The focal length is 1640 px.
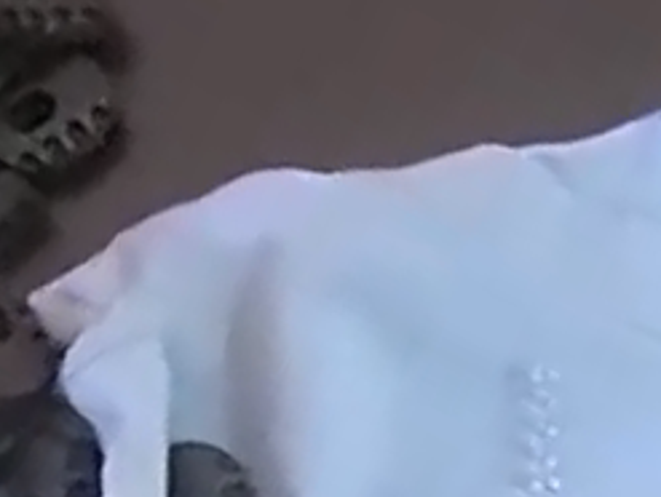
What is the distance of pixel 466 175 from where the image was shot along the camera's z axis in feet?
0.817

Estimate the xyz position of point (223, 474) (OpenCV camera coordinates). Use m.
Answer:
(-0.015, 0.031, 0.233)

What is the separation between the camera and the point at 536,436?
0.235 metres

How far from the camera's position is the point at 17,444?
0.239 metres

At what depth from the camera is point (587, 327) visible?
9.45 inches

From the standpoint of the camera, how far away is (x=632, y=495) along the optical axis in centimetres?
23.2

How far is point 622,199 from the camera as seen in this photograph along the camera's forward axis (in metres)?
0.247

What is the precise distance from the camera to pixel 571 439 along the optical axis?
0.769 feet

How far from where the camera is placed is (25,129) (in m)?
0.261

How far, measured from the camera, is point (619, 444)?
0.769ft

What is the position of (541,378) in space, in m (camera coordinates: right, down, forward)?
(0.031, 0.019, 0.237)
